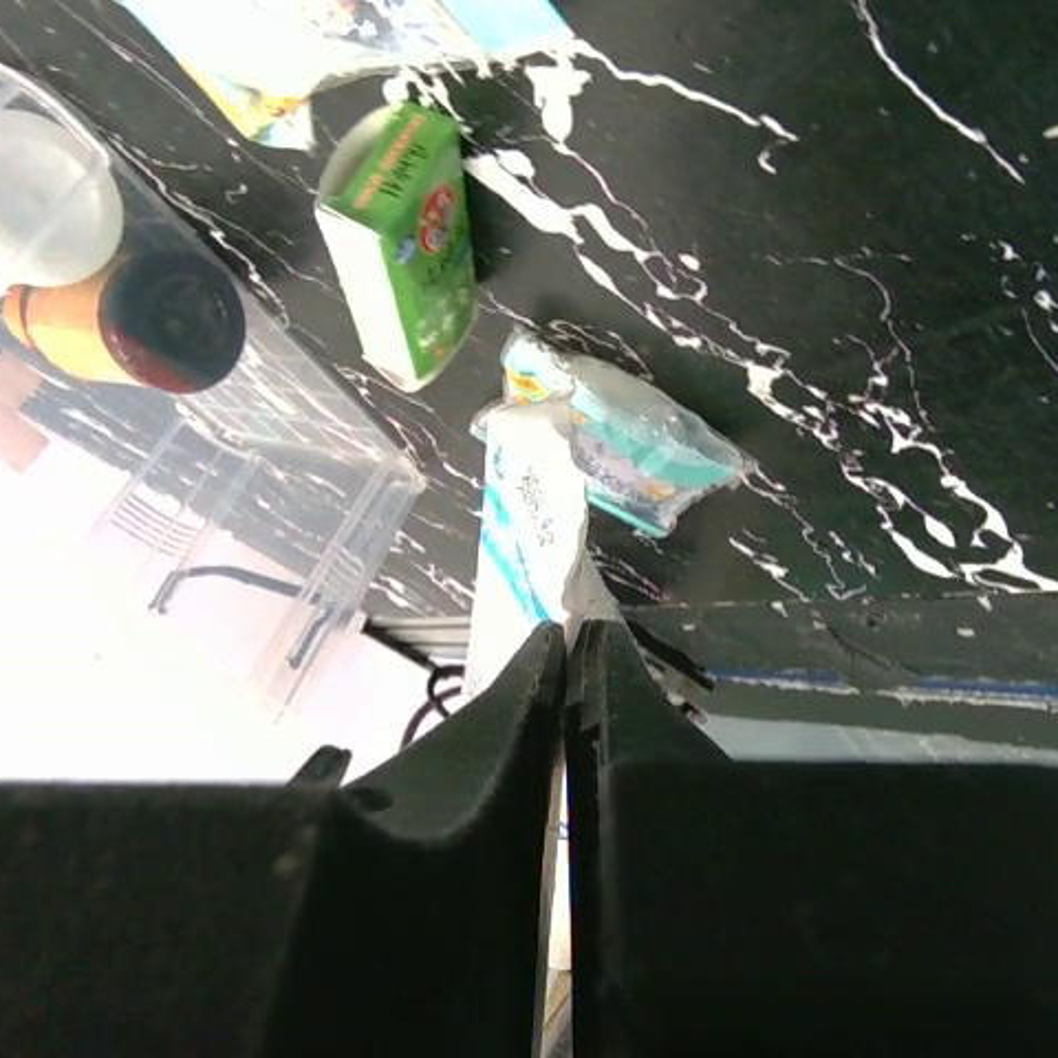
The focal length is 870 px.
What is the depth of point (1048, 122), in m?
0.131
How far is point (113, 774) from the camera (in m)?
0.658
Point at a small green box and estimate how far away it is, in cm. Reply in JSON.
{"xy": [391, 208], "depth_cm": 17.4}
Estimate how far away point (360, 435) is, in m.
0.339
